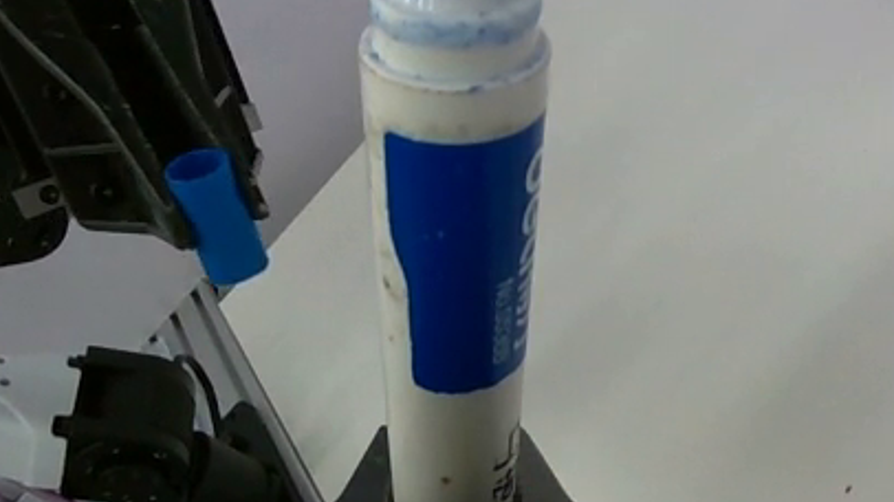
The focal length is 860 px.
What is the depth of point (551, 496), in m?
0.112
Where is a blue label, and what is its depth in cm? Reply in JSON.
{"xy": [461, 197], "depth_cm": 6.8}
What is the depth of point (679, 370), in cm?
43.3
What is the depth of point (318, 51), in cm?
77.2
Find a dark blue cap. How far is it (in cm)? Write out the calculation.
Pixel: (232, 252)
Endpoints: (192, 153), (243, 280)
Apparent size = sqrt((243 - 192)**2 + (280 - 153)**2) = 137 px
Real size ~ 3.2 cm
Depth = focal length * real size / apparent size = 860 * 3.2 / 137 = 20.1 cm
